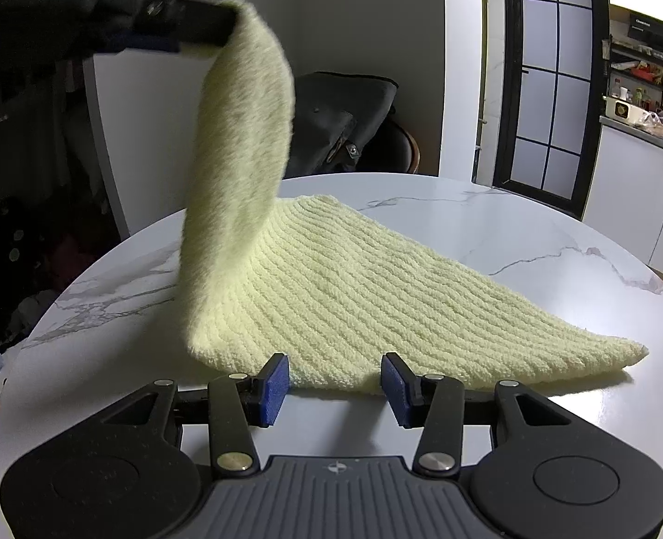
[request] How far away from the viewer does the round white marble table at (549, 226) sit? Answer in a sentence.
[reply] The camera sees the round white marble table at (549, 226) at a depth of 317 mm.
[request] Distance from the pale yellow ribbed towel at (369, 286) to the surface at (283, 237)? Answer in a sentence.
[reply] The surface at (283, 237) and the pale yellow ribbed towel at (369, 286) are 93 mm apart.
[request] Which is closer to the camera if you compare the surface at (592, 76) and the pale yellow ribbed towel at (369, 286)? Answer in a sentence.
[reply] Between the surface at (592, 76) and the pale yellow ribbed towel at (369, 286), the one that comes first in depth is the pale yellow ribbed towel at (369, 286).
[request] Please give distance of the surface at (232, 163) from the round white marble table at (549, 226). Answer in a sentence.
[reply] The straight-line distance between the surface at (232, 163) and the round white marble table at (549, 226) is 332 mm.
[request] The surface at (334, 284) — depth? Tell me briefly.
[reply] The surface at (334, 284) is at a depth of 218 mm.
